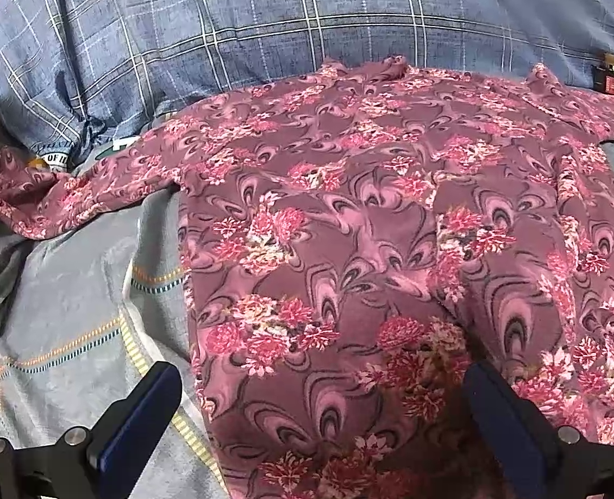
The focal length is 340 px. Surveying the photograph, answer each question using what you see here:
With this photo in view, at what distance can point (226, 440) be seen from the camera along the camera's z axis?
5.80 inches

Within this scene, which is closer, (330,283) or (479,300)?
(479,300)

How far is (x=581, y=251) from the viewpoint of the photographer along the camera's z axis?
0.171 metres

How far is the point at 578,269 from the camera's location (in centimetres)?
16.4

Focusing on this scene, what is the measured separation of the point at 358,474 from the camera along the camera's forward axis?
131mm

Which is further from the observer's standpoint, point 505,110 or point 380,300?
point 505,110

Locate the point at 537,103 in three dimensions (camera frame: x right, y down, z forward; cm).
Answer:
(28.2, -18.8, 31.4)

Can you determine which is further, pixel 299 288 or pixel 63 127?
pixel 63 127

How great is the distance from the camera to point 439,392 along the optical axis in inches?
5.78

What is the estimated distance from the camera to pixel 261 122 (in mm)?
354

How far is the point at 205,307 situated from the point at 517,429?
0.180m

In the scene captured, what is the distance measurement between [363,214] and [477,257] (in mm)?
88

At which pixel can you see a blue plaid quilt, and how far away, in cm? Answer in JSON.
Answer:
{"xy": [284, 4], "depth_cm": 38.1}

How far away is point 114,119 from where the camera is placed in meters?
0.423

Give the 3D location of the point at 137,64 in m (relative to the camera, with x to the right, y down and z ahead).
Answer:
(-0.251, -0.272, 0.390)

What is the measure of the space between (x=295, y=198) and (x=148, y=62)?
0.356 metres

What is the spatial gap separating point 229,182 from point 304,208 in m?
0.082

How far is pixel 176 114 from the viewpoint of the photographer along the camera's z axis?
16.67 inches
